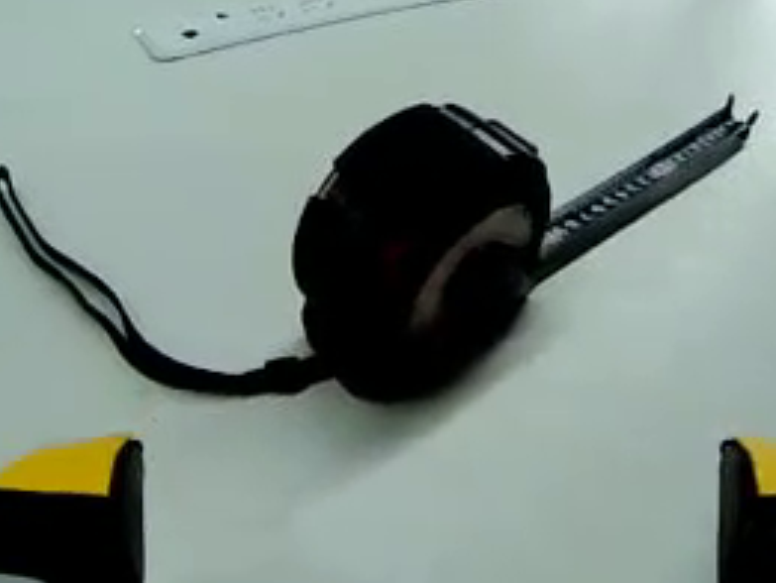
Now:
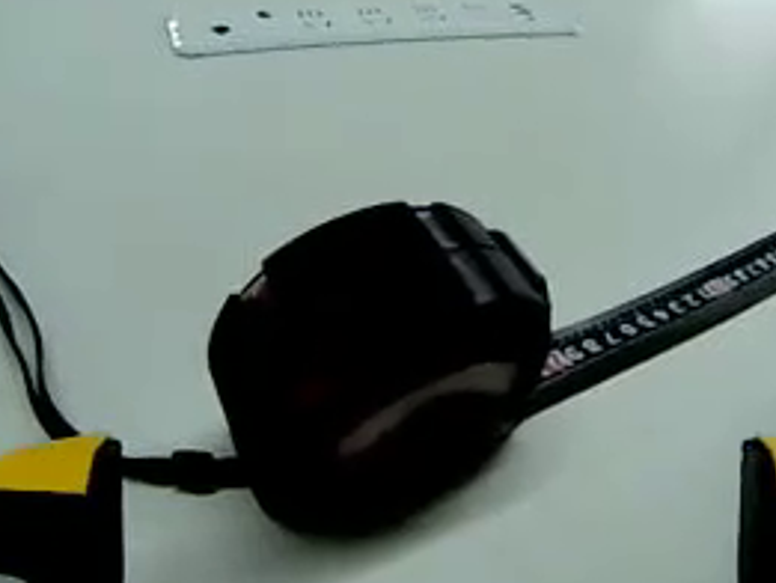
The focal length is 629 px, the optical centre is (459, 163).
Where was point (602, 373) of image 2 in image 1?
[584, 246]
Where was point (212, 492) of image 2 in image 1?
[303, 389]
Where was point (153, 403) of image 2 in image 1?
[232, 331]
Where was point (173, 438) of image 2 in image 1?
[264, 350]
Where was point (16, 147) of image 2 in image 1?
[40, 157]
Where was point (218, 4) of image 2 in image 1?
[176, 13]
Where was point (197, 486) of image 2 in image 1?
[290, 387]
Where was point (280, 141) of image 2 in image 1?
[272, 113]
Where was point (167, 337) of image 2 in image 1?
[229, 278]
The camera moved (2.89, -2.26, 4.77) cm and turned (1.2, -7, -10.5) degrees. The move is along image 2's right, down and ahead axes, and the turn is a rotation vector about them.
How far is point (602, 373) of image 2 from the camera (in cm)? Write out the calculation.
In image 1: (584, 246)
Lens distortion: too large to triangulate
Estimated depth ≈ 21.6 cm
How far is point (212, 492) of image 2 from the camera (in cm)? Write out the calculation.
In image 1: (303, 389)
Lens distortion: too large to triangulate
Estimated depth ≈ 14.9 cm
